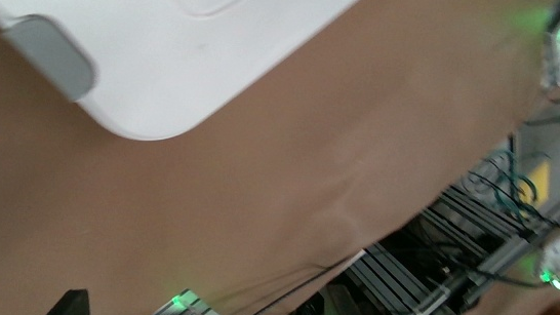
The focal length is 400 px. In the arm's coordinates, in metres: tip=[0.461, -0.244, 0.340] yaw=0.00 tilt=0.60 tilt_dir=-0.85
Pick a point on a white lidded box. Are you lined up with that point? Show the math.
White lidded box: pixel (211, 47)
Where the gripper would land if lowered vertically: (122, 112)
Offset right in the image ≈ 0.080 m
Offset up in the image ≈ 0.041 m
Image right, in the arm's axes = (cos(yaw), sin(yaw)) = (cos(0.00), sin(0.00)) = (1.000, 0.000)
Image up, in the arm's axes = (-sin(yaw), cos(yaw)) = (0.000, 1.000)
Move = offset right × image right + offset up × image up = 0.080 × (1.000, 0.000) + 0.041 × (0.000, 1.000) = (0.080, 0.041) m
Target = tip + move = (0.461, -0.244) + (0.080, 0.041) = (0.541, -0.203) m
Length of the move = √(0.080² + 0.041²) = 0.090 m
Lined up (within 0.02 m)? 0.090 ≥ 0.02, so no
